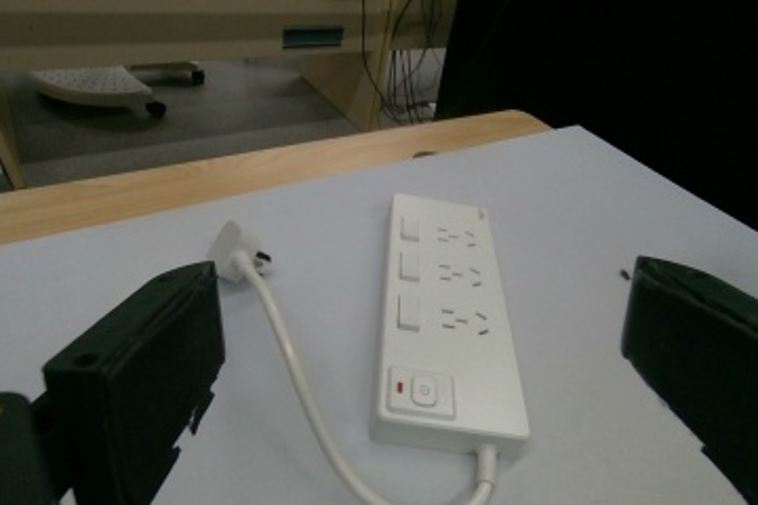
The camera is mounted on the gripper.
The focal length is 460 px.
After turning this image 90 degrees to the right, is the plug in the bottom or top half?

top

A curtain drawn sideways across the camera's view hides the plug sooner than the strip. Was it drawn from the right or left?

left

